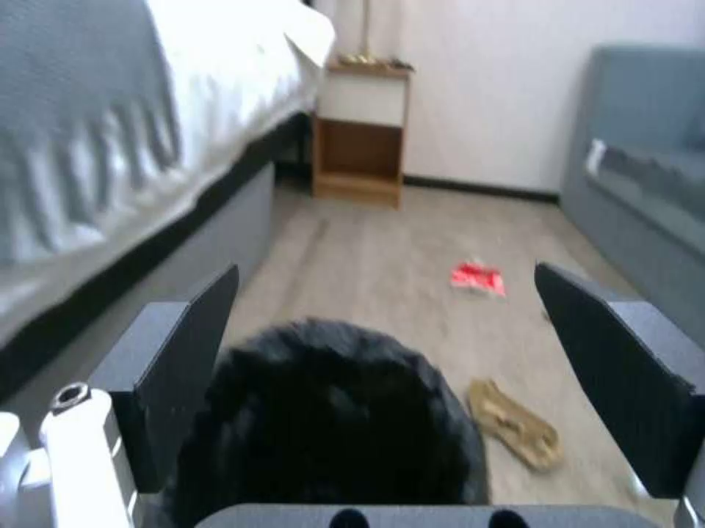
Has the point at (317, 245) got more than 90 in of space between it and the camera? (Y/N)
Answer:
N
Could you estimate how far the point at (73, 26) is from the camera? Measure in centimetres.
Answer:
38.7
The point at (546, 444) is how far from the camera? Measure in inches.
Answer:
24.6
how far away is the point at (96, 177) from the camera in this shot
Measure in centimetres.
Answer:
41.3
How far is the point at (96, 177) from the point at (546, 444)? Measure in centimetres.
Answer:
73.5
